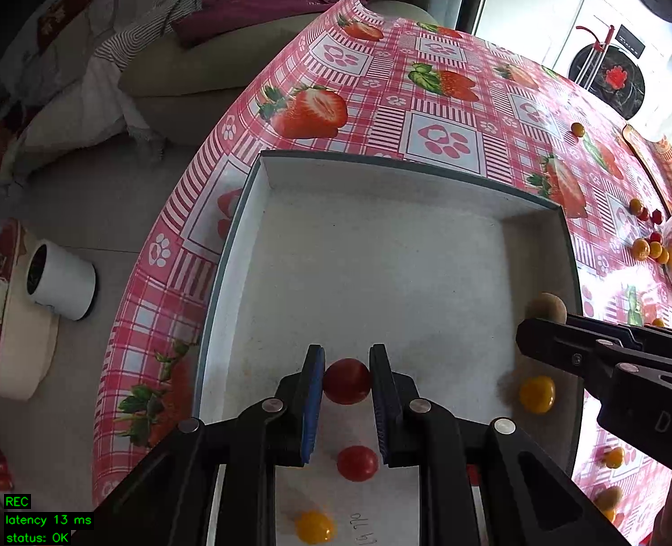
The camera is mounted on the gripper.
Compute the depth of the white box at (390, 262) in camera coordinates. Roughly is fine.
Roughly 6 in from the viewpoint.
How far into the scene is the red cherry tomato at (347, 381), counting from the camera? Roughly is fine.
I'd estimate 4 in.
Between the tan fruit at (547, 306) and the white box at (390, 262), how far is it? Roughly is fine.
4 in
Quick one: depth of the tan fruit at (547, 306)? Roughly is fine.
Looks like 4 in.
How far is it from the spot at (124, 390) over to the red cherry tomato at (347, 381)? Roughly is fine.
Close to 5 in.
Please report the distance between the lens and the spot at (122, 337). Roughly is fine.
Estimated at 4 in.
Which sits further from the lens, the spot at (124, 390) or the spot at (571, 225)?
the spot at (571, 225)
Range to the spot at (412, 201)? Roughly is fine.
7 in or so.
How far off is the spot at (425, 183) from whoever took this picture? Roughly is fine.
It's 6 in away.
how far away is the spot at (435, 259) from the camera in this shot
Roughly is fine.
The depth is 6 in.
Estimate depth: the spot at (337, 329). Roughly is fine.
Maybe 6 in.
